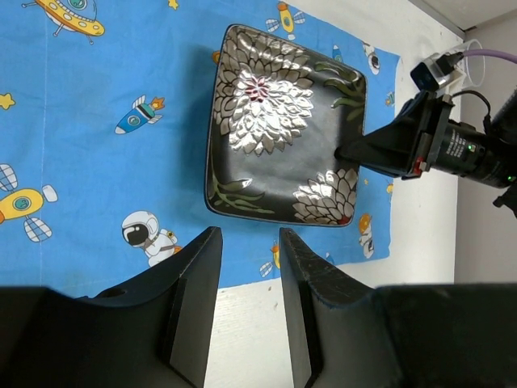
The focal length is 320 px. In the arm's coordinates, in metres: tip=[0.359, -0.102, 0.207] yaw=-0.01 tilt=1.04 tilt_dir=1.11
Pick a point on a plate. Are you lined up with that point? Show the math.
Plate: pixel (283, 121)
Going straight down, the gripper lands at: (136, 216)
Error right in the picture: about 0.146 m
Error up in the picture: about 0.102 m
Picture right, in the arm's axes = (cos(yaw), sin(yaw)) = (cos(-0.01), sin(-0.01)) = (1.000, -0.010)
Picture up, in the arm's axes = (-sin(yaw), cos(yaw)) = (0.010, 1.000)
Move = error right * picture right + error up * picture up = 0.146 * (1.000, -0.010) + 0.102 * (0.010, 1.000) = (0.147, 0.101) m
Goal = tip + move = (0.359, -0.102) + (0.147, 0.101) = (0.506, -0.001) m
Distance to move = sqrt(0.147^2 + 0.101^2) = 0.178 m
Lined up (within 0.02 m)? 0.178 >= 0.02, so no
